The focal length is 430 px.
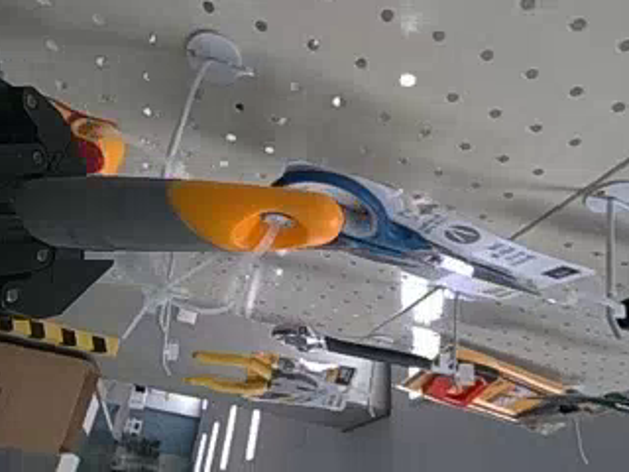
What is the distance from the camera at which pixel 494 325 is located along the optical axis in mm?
508

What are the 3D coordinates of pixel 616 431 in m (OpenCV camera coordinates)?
(0.891, 0.582, 1.313)

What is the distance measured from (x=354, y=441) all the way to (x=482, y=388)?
10.261 ft

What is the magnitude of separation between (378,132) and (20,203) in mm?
220

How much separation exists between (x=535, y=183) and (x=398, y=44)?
149mm

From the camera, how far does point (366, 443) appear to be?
3.213 meters

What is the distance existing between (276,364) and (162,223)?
440mm

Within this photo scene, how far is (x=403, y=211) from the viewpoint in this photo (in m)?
0.218

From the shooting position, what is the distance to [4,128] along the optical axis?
10.8cm

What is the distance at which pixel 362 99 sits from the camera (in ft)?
0.849

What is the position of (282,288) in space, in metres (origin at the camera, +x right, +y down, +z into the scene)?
(-0.038, 0.060, 0.485)

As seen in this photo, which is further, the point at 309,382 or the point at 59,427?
the point at 59,427

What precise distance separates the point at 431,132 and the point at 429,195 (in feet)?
0.206

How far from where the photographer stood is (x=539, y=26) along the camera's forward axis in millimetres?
215

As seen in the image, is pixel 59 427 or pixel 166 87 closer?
pixel 166 87

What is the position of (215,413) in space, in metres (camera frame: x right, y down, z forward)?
(-1.132, 2.027, 4.744)

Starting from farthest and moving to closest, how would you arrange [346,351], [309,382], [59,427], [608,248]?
[59,427]
[309,382]
[346,351]
[608,248]

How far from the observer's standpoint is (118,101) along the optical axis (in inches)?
10.86

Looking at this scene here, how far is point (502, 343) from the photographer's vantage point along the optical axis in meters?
0.550

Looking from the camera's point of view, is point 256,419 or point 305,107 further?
point 256,419

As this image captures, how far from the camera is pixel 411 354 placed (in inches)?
15.16

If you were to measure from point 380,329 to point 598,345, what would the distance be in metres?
0.254

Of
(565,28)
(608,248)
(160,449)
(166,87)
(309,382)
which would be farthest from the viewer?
(160,449)
